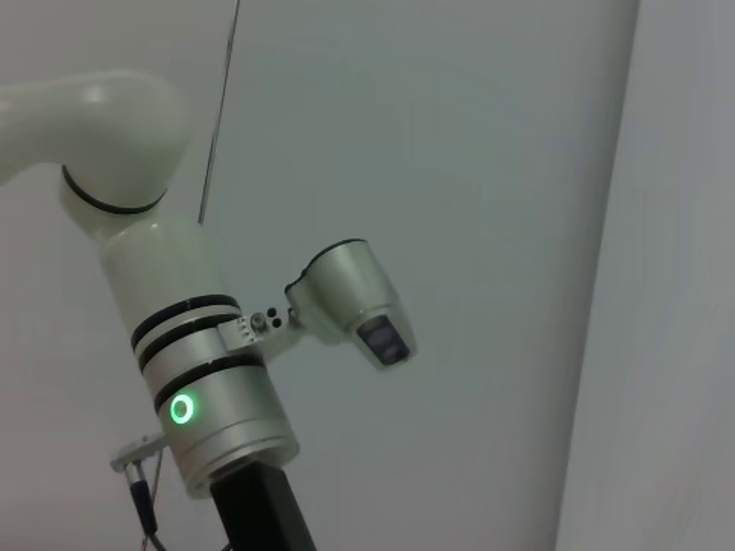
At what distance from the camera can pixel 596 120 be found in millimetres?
837

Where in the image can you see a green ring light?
(179,409)

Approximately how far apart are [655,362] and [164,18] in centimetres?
47.3

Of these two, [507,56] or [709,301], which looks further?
[507,56]

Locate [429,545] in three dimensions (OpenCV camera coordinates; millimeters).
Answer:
(54, 238, 816)

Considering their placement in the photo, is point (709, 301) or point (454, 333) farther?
point (454, 333)

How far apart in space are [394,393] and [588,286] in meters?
0.205

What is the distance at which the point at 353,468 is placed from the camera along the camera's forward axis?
796 millimetres

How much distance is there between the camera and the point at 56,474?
2.406 ft

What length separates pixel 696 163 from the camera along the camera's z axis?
69.9cm

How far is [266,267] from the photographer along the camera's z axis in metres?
0.768

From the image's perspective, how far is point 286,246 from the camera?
2.533ft

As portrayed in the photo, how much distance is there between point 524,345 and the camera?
2.724 feet

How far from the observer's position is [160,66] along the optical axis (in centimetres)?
74.0

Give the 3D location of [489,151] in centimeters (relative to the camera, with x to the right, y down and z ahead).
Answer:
(10.8, -11.0, 81.5)

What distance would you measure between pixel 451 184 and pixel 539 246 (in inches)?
3.94

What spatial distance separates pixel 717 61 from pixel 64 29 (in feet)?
1.637
